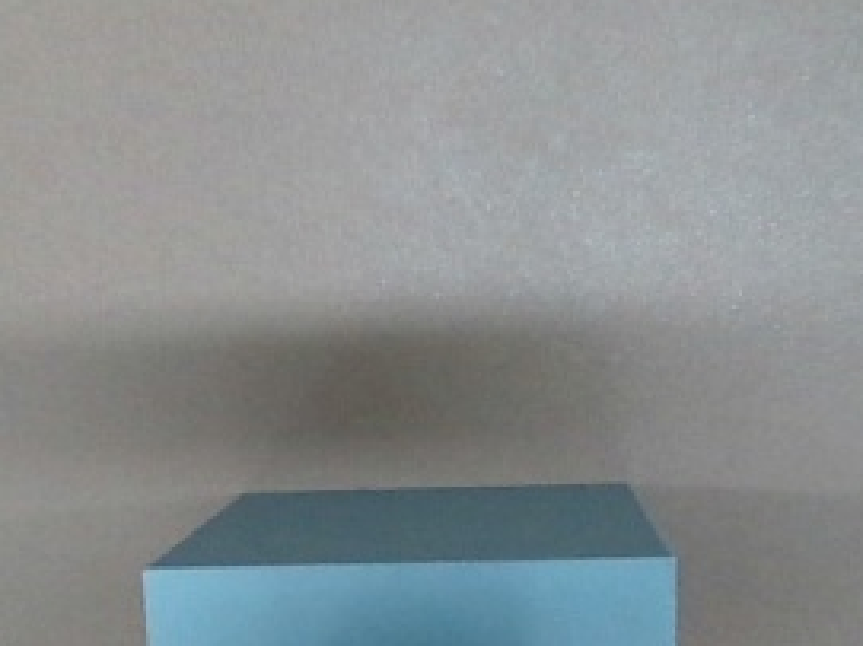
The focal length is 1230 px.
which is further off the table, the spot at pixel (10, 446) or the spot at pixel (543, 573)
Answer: It's the spot at pixel (543, 573).
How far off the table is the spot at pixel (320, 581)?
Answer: It's 3.1 inches up.
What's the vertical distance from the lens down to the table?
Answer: It's 11.0 inches up.
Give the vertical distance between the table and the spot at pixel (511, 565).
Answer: Its height is 3.1 inches.
